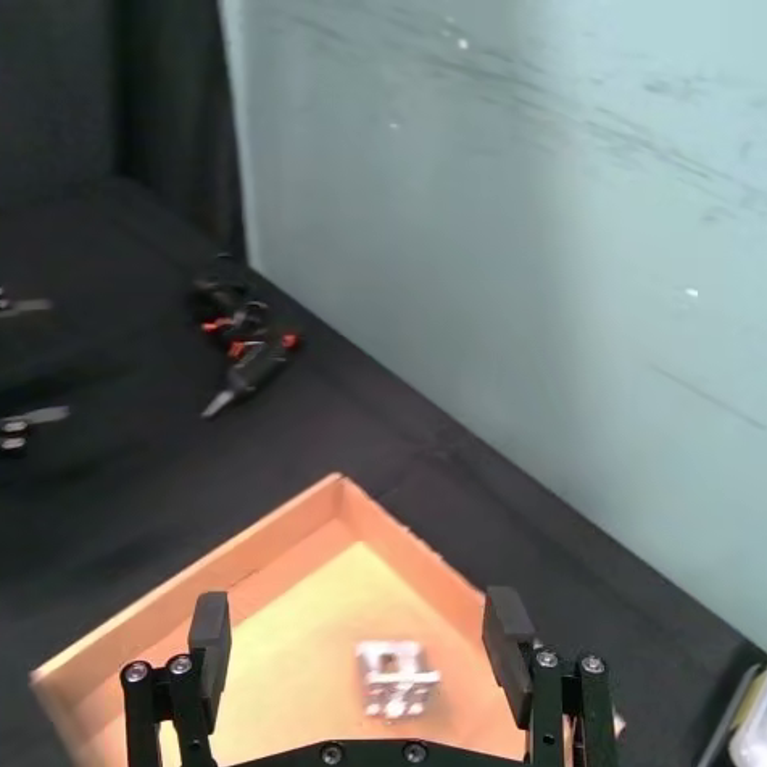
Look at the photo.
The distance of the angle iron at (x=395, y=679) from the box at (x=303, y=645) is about 0.068 metres.
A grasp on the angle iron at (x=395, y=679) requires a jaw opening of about 0.037 metres.
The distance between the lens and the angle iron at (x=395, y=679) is 0.306 metres.
